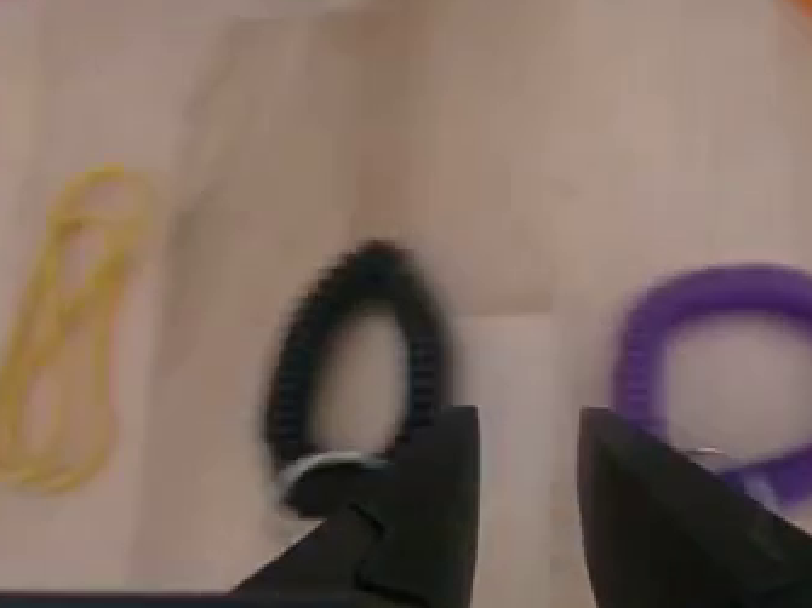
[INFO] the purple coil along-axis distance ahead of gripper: 4 cm
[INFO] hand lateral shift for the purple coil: 5 cm to the right
